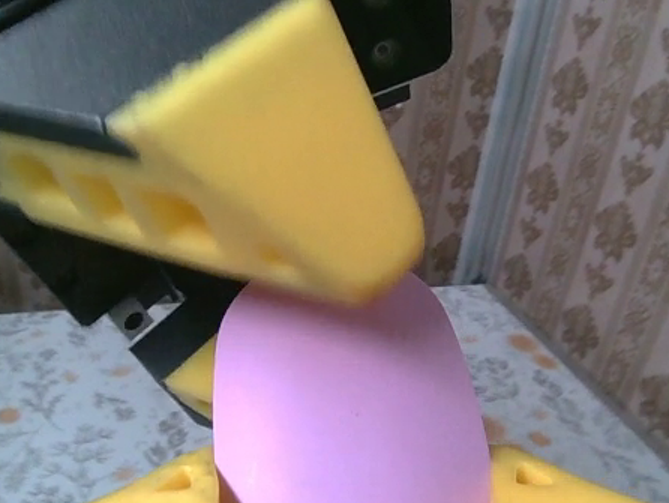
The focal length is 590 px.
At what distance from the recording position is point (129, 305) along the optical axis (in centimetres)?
14.6

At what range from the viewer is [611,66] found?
672 millimetres

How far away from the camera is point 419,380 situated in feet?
0.287

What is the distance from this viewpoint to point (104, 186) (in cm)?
8.3

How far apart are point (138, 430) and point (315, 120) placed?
0.516m

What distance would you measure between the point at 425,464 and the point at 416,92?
74.6 cm

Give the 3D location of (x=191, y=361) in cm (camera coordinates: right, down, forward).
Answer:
(-3.5, 2.6, 14.2)

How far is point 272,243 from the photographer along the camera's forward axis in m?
0.076

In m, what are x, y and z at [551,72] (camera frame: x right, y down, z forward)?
(0.286, -0.236, 0.769)

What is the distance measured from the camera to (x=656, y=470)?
54.6 centimetres

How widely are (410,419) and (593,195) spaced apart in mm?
697

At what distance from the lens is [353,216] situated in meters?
0.078

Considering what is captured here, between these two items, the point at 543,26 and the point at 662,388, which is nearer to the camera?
the point at 662,388

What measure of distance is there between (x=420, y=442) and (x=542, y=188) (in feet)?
2.534

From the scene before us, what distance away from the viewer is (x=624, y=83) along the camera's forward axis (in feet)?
2.143

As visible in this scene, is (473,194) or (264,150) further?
(473,194)

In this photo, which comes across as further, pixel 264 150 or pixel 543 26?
pixel 543 26

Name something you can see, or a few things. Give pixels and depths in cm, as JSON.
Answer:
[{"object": "pink charging case", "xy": [347, 455], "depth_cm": 7.9}]
